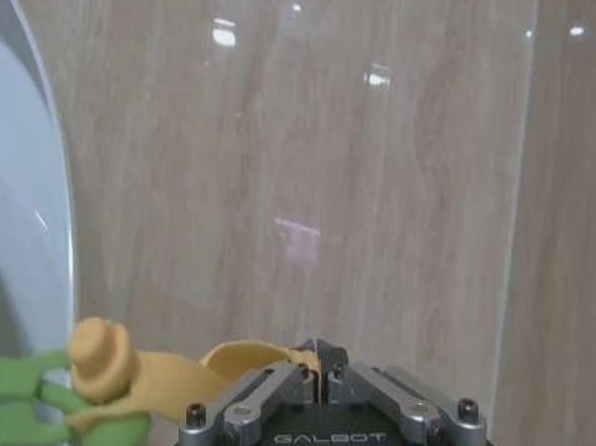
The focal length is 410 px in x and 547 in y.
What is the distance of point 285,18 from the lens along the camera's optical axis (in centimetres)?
44.5

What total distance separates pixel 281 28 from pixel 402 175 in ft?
0.584

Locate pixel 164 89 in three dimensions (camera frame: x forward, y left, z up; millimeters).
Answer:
(427, 140, 104)

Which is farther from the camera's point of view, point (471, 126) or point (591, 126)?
point (471, 126)

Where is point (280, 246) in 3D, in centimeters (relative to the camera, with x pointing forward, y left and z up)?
(42.7, 1.9, -1.9)

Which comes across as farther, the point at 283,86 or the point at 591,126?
the point at 283,86

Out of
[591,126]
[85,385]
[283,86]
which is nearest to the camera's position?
[85,385]

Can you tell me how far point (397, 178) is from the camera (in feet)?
1.447

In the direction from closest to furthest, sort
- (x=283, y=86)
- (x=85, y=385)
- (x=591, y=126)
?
(x=85, y=385), (x=591, y=126), (x=283, y=86)

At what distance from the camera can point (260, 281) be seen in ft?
1.385

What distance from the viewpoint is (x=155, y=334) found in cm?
40.5

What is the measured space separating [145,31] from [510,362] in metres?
0.461

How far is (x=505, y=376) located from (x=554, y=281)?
0.093 m

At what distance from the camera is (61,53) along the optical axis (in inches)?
16.35

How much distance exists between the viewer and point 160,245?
0.414 metres

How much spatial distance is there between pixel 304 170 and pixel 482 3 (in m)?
0.251

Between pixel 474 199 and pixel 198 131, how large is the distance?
303 millimetres

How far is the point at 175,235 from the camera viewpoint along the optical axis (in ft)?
1.367

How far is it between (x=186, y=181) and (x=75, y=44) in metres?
0.153

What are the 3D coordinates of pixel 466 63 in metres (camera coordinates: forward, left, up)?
(0.456, -0.189, 0.134)

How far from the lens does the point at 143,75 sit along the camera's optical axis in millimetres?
424

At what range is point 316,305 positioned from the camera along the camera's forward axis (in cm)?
42.3
